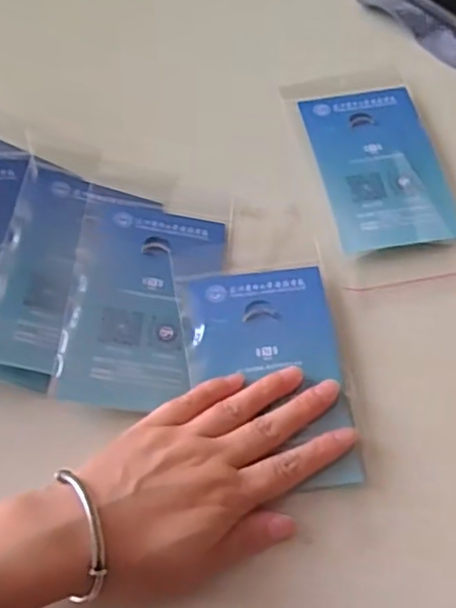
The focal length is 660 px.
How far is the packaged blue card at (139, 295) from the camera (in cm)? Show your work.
Edge pixels: (159, 208), (119, 410)
Actual size ≈ 12.4 cm
Size in the image = √((159 − 119)² + (410 − 208)²) = 206 px
Depth = focal length × actual size / size in the image = 660 × 12.4 / 206 = 39.7 cm
